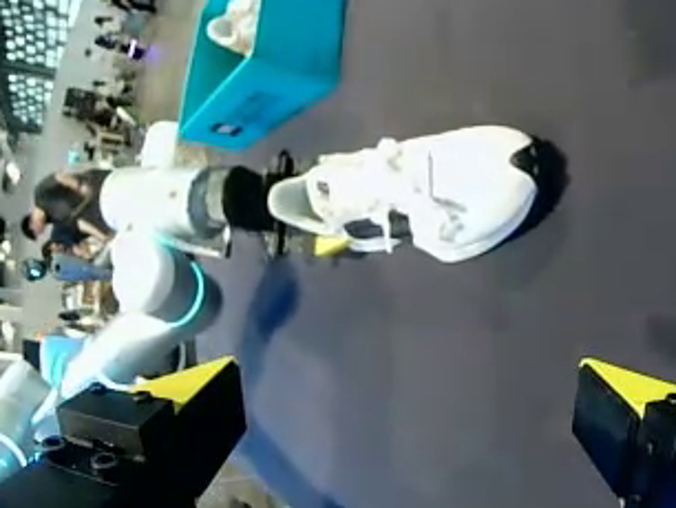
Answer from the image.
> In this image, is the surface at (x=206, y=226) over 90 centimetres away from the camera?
no
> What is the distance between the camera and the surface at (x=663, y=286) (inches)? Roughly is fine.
about 10 inches
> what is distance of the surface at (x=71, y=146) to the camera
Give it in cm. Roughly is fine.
about 701 centimetres
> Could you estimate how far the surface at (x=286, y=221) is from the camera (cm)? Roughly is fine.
about 55 centimetres
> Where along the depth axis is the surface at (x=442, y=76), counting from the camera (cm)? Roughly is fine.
about 46 centimetres
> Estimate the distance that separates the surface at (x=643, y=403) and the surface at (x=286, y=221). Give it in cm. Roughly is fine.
about 50 centimetres
